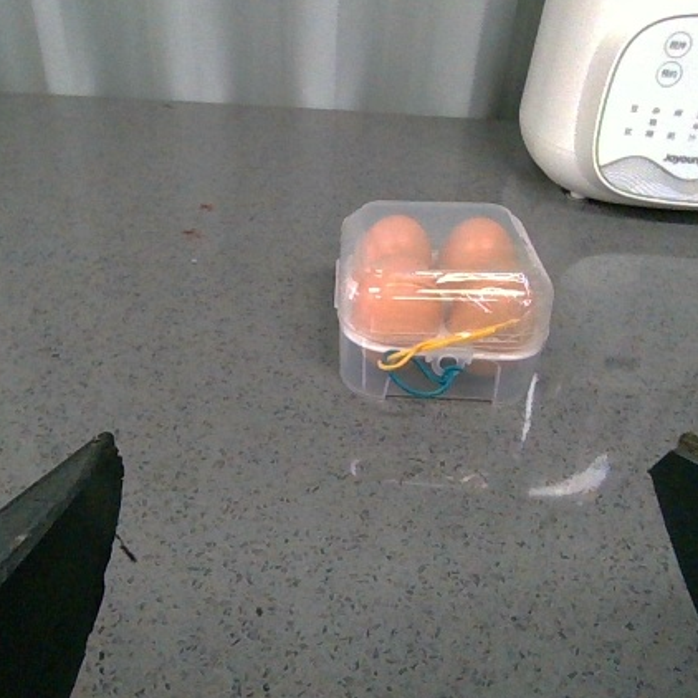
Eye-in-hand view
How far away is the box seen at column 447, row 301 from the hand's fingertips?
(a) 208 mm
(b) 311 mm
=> (a)
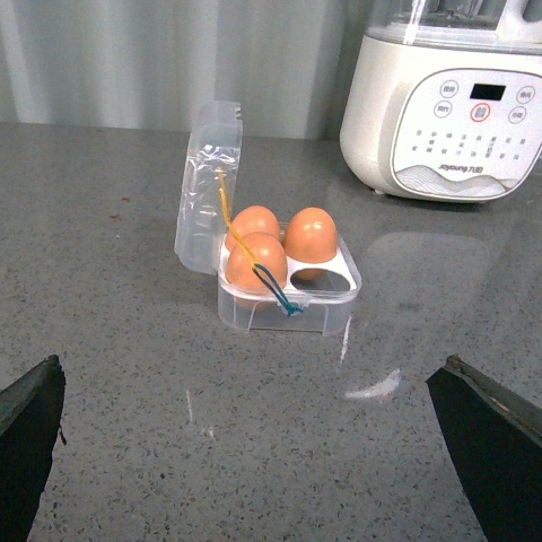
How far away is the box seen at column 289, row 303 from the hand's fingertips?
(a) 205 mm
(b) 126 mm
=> (a)
